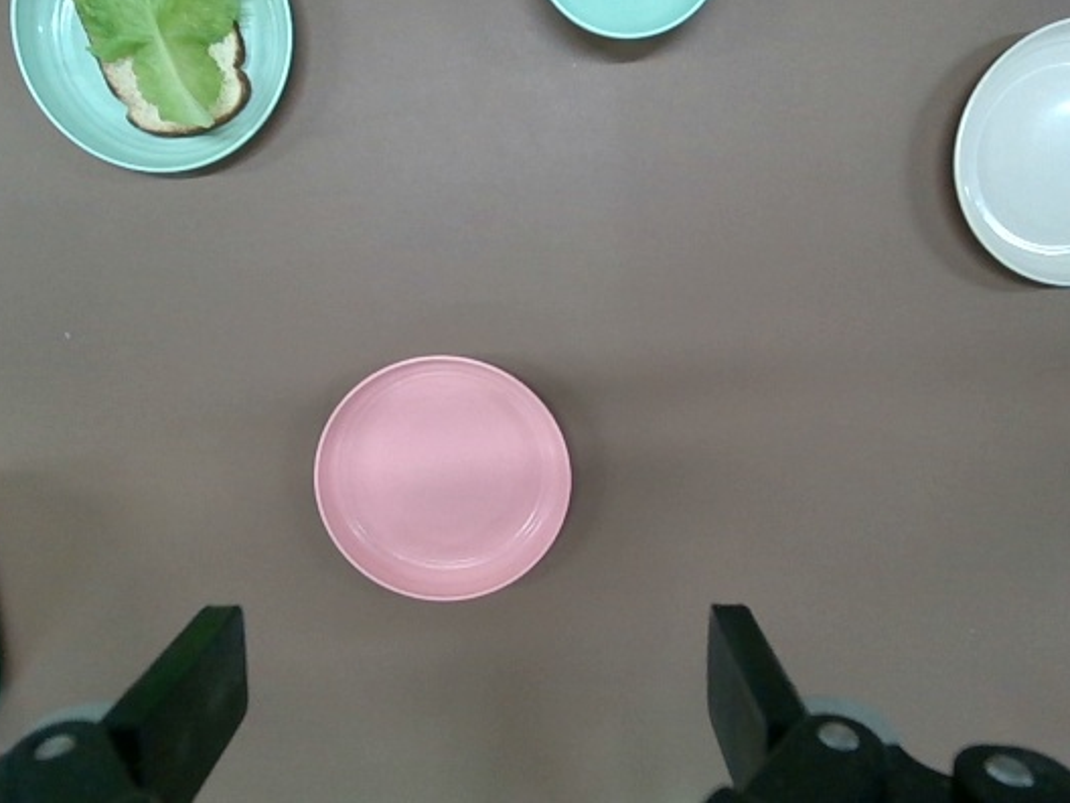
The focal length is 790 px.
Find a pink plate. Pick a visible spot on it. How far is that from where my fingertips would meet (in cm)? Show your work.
Where the fingertips would meet: at (479, 622), depth ≈ 16.4 cm
Pink plate: at (444, 473), depth ≈ 62.3 cm
Forward = object depth − fingertip depth = 62.3 − 16.4 = 45.9 cm
Right of the fingertips ≈ -5.7 cm
Down from the fingertips ≈ 5.5 cm
Total distance = √(forward² + right² + down²) = √(45.9² + (-5.7)² + 5.5²) = 46.6 cm
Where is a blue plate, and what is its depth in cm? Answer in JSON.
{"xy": [61, 74], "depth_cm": 56.8}
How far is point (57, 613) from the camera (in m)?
0.643
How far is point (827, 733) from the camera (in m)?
0.104
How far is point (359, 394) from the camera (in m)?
0.602
